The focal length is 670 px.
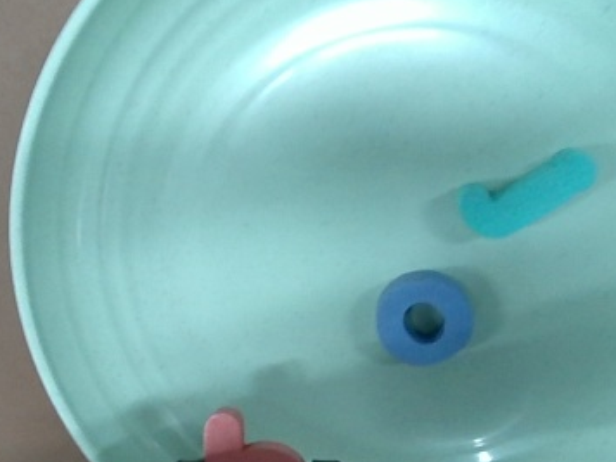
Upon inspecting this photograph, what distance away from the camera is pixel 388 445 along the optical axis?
189 millimetres

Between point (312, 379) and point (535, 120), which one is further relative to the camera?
point (312, 379)

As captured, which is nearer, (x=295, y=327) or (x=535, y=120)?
(x=535, y=120)

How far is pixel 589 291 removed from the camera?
17.3cm

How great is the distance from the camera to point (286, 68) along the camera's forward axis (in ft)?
0.54

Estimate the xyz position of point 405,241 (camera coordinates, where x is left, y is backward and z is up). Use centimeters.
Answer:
(-2.5, -17.4, -0.3)

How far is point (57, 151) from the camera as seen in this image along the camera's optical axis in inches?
6.27

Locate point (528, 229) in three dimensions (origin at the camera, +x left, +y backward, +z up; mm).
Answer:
(-56, -170, 0)

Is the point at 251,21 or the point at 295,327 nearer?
the point at 251,21

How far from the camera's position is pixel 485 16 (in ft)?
0.52

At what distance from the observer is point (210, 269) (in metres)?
0.18

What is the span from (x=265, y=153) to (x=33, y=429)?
0.12 meters

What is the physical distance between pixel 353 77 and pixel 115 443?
114 mm

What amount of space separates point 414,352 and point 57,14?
0.13m

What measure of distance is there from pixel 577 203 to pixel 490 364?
0.158ft

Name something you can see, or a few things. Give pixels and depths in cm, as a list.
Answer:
- green plate (310, 85): 16.6 cm

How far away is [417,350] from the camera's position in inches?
6.85

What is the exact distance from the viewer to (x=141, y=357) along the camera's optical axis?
0.594ft
